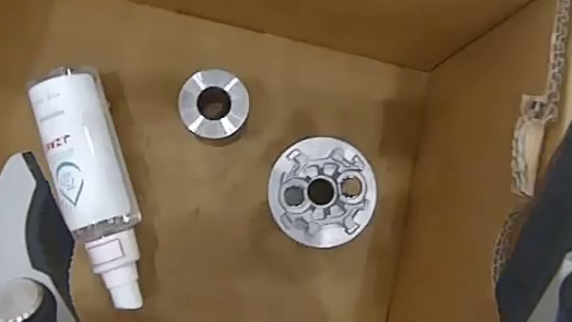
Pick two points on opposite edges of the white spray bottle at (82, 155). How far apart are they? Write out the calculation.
Real size ≈ 14.0 cm
Edges: (58, 71), (128, 309)
Apparent size = √((128 - 58)² + (309 - 71)²) = 248 px
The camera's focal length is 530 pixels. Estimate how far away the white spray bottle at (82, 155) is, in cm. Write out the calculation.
Depth = focal length · real size / apparent size = 530 · 14.0 / 248 = 29.9 cm
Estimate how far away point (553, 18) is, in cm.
22.7
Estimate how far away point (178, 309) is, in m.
0.33
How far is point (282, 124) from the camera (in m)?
0.35
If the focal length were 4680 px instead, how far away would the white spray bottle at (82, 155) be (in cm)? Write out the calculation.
Depth = focal length · real size / apparent size = 4680 · 14.0 / 248 = 264.2 cm
